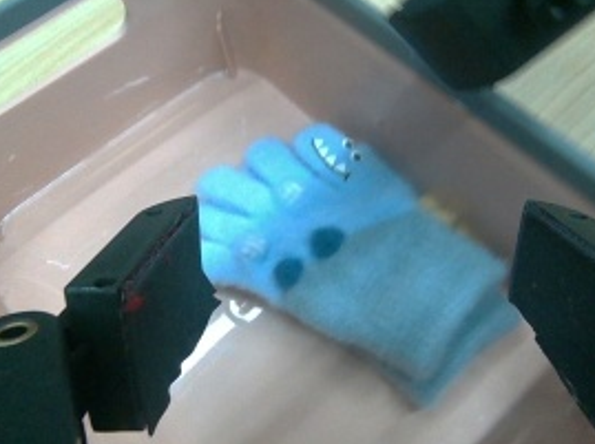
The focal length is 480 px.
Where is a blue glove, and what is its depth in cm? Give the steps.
Position in the image: (348, 246)
Opposite edges: (212, 169), (497, 335)
Span in the image = sqrt((497 - 212)^2 + (335 - 169)^2) = 330 px
Real span ≈ 13.8 cm
Distance = focal length * real span / span in the image = 480 * 13.8 / 330 = 20.1 cm
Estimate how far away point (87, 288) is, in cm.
6.7
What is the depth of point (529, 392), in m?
0.18
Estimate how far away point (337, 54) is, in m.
0.19
